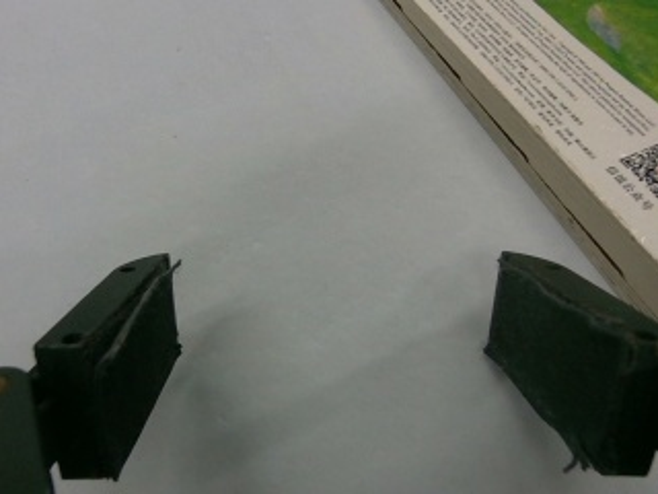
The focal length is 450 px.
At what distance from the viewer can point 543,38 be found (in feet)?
0.502

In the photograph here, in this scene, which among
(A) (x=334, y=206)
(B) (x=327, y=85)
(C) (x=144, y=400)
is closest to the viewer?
(C) (x=144, y=400)

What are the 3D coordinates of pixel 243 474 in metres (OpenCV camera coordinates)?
(-0.019, 0.050, 0.097)

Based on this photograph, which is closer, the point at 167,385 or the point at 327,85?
the point at 167,385

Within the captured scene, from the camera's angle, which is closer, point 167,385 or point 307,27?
point 167,385

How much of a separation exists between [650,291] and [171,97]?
0.151 m

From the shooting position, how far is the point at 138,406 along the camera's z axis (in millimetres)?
74

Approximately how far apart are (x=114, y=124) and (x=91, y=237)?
0.042m

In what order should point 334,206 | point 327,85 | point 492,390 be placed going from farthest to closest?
point 327,85, point 334,206, point 492,390

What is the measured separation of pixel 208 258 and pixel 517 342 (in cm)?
7.8

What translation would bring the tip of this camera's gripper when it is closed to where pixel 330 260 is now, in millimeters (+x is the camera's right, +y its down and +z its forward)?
(-2, -4, 5)

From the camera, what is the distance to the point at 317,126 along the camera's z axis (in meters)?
0.139

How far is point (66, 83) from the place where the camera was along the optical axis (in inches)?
5.95

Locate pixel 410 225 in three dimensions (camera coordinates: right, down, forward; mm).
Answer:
(22, -6, 123)

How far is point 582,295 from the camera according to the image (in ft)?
0.228

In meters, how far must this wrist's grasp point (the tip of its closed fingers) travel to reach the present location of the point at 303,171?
0.036

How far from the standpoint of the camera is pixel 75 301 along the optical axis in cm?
11.6

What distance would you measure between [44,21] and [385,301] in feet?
0.556

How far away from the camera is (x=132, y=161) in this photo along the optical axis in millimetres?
135

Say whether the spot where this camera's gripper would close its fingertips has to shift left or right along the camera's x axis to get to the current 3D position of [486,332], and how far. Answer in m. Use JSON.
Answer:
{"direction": "right", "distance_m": 0.036}

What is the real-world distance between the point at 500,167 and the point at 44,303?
0.132 m

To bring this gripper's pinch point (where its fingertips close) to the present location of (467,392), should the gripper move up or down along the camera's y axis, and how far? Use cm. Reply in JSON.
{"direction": "down", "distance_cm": 2.6}

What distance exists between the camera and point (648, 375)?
0.059 m

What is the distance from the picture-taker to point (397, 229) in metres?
0.123

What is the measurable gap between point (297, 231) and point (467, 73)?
0.078 m

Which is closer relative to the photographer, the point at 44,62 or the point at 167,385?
the point at 167,385

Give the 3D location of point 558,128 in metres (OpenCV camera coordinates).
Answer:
(0.068, -0.035, 0.136)
